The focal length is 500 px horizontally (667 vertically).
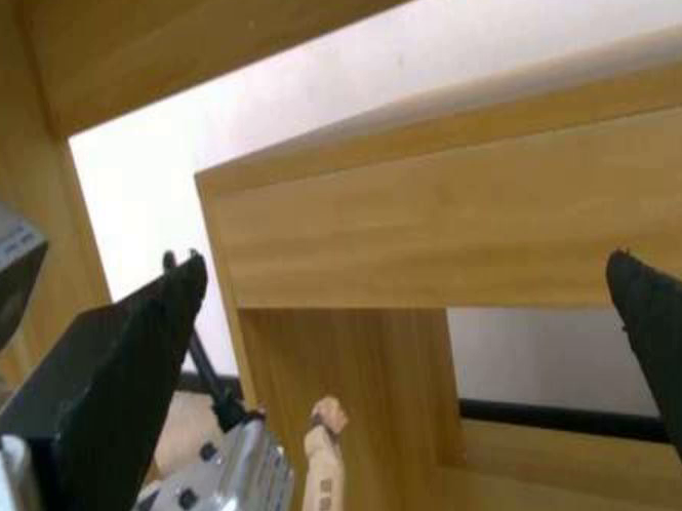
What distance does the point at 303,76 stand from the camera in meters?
0.899

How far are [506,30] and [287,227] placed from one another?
496 mm

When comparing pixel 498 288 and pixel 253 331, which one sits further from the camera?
pixel 253 331

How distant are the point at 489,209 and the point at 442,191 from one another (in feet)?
0.095

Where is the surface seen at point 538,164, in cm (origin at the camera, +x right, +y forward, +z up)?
(10.4, 25.5, 3.6)

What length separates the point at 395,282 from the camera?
0.322 metres

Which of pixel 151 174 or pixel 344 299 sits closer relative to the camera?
pixel 344 299

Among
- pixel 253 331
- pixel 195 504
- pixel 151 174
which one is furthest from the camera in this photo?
pixel 151 174

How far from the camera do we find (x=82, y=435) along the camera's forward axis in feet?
0.256

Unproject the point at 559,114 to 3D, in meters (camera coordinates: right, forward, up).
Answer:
(0.110, 0.243, 0.053)

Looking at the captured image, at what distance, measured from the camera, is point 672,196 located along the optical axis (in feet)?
0.735

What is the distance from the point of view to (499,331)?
0.830 metres

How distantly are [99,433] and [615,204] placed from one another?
0.784ft

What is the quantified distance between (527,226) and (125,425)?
0.228 metres

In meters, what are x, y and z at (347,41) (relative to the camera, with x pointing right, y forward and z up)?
(0.013, 0.842, 0.269)

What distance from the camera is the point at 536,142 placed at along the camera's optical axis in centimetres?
25.3

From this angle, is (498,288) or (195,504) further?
(498,288)

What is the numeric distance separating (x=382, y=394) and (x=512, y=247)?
33.8 cm

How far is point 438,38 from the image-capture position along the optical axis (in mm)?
759

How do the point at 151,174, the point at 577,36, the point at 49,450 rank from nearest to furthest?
1. the point at 49,450
2. the point at 577,36
3. the point at 151,174

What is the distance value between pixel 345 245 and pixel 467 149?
100 mm

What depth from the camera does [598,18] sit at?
63.9 centimetres

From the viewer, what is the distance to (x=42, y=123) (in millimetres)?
826
